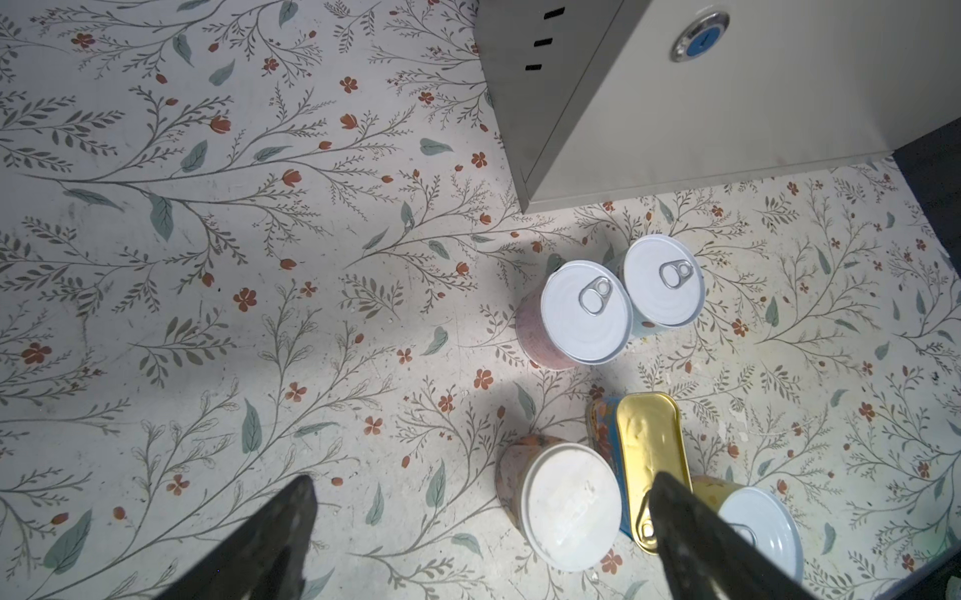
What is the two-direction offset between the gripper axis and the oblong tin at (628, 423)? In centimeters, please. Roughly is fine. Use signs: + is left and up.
[-11, -10]
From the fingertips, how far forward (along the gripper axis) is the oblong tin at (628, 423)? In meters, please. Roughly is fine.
0.12
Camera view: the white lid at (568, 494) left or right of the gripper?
right
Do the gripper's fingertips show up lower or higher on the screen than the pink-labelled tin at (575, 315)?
Lower
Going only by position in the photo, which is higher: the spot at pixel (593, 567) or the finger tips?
The finger tips
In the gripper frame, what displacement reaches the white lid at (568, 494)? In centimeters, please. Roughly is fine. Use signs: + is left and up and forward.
[-6, -10, 7]
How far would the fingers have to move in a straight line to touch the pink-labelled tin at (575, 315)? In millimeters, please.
178
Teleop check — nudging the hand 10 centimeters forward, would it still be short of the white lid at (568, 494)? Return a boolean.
False
